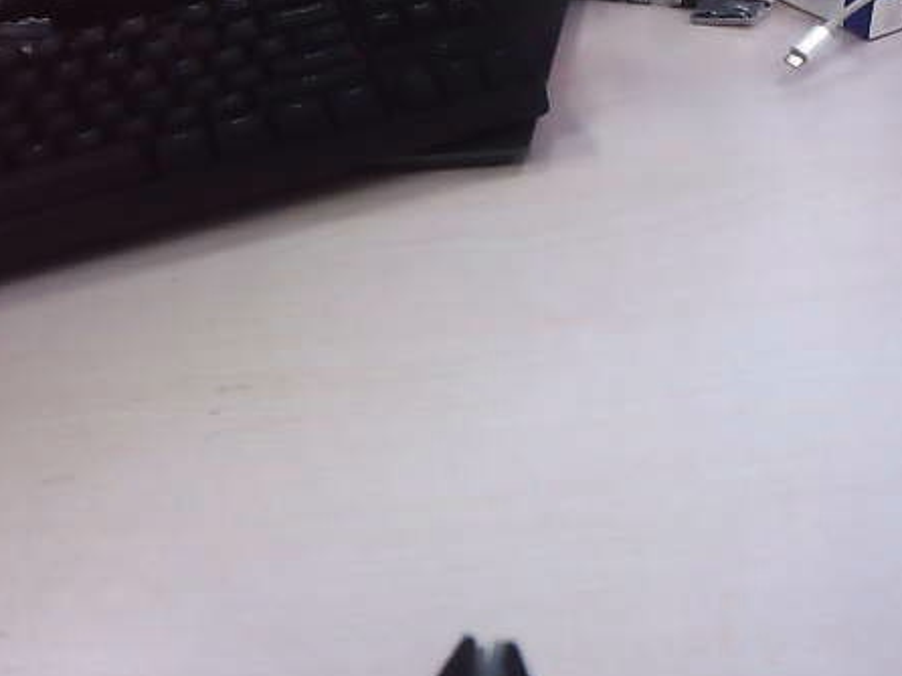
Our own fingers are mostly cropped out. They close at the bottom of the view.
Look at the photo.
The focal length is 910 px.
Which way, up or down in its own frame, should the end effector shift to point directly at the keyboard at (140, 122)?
down

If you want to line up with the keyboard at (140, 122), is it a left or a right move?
left

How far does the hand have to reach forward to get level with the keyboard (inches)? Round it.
12

